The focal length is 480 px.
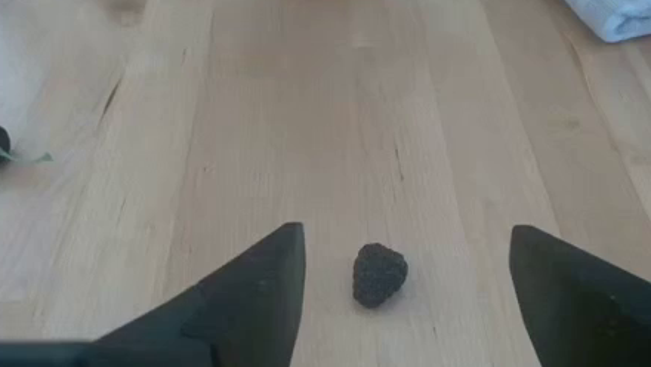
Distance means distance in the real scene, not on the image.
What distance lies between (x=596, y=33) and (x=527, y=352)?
217mm

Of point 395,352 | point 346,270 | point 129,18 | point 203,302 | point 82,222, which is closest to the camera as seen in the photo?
point 203,302

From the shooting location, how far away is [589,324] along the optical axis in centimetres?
7.1

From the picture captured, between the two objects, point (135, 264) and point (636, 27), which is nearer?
point (135, 264)

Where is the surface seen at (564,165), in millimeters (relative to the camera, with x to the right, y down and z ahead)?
(128, -10, 249)

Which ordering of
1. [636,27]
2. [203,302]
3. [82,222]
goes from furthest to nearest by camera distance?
[636,27] > [82,222] > [203,302]

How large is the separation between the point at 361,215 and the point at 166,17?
0.204 meters

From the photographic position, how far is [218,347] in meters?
0.068

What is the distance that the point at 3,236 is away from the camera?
24.1 cm

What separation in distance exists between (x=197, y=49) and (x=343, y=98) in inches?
4.08

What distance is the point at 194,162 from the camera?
0.857 ft

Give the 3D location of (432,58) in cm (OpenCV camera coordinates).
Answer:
(6.8, -7.9, 30.1)

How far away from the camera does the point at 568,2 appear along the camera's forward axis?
0.311 metres

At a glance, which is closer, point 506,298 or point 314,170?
point 506,298

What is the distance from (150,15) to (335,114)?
0.517 feet

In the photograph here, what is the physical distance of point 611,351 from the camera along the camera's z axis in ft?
0.216

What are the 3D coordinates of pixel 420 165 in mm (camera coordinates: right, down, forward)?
(51, -10, 254)

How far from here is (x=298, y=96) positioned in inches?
11.26

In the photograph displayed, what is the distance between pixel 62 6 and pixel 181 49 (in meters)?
0.103

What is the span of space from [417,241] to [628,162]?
127mm

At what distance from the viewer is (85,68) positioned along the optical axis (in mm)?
308

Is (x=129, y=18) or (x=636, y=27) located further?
(x=129, y=18)

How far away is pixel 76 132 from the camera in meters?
0.277
